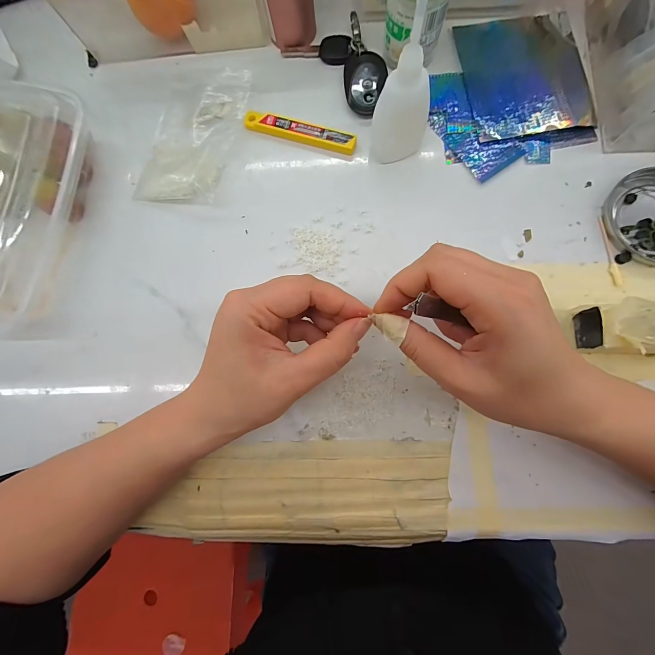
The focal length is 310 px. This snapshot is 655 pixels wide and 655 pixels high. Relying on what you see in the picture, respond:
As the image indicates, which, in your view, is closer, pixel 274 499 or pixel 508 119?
pixel 274 499

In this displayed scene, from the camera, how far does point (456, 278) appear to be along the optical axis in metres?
0.150

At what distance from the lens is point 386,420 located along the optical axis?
0.238 m

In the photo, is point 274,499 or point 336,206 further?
point 336,206

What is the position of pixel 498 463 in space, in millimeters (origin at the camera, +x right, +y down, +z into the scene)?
(125, 99, 228)

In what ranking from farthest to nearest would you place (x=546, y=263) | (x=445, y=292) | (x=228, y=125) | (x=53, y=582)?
(x=228, y=125)
(x=546, y=263)
(x=53, y=582)
(x=445, y=292)

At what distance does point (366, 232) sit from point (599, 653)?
3.980ft

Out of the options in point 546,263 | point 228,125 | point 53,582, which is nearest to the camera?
point 53,582

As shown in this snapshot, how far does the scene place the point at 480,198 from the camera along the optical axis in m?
0.261

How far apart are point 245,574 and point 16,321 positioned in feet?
1.648

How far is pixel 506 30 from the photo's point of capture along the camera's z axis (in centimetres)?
29.3

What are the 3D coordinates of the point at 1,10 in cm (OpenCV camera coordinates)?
(-35.2, -34.2, 33.7)

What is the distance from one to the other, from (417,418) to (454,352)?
8.8 centimetres

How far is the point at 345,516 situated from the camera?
0.223m

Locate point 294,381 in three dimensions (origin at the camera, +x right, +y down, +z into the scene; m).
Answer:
(-0.018, 0.030, 0.171)

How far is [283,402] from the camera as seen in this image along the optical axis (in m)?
0.172

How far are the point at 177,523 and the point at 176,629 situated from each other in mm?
443

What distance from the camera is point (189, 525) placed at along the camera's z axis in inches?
9.21

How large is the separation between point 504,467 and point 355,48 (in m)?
0.376

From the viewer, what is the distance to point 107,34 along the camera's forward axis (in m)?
0.317

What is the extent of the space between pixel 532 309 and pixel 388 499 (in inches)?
6.33

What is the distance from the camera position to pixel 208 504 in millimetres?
230

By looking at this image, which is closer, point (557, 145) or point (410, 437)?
point (410, 437)
